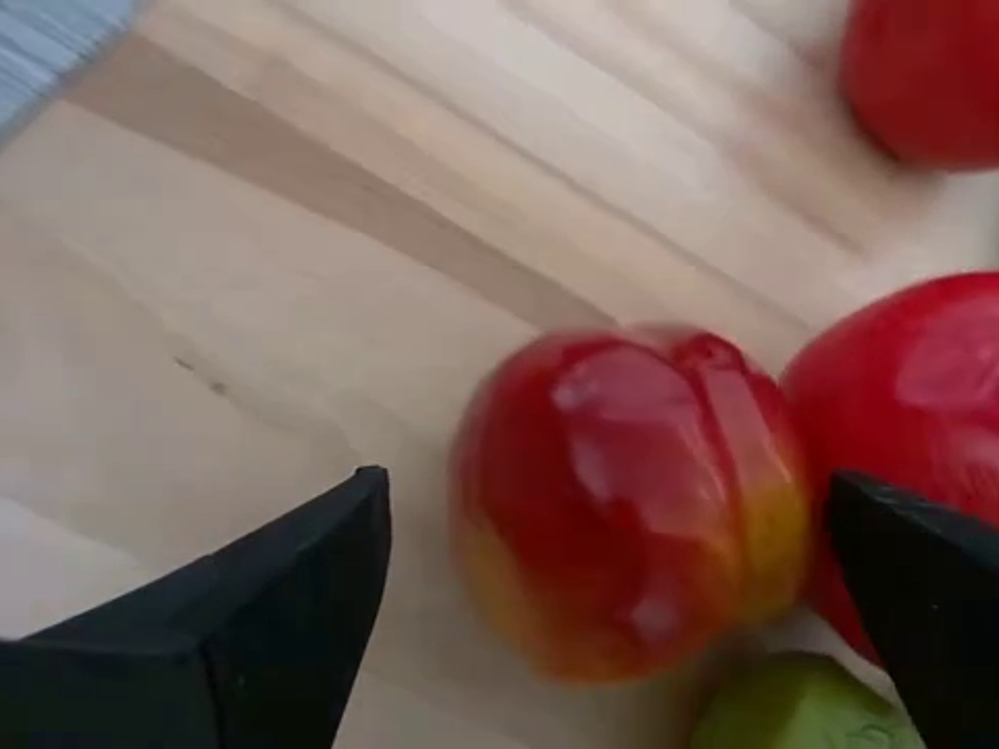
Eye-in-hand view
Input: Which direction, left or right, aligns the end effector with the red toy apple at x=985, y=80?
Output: right
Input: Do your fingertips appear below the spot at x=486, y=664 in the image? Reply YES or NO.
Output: NO
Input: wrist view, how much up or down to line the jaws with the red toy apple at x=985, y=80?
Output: 2.6 inches up
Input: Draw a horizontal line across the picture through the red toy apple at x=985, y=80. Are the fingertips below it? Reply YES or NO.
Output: YES
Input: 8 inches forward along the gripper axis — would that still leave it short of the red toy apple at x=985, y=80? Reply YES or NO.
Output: NO
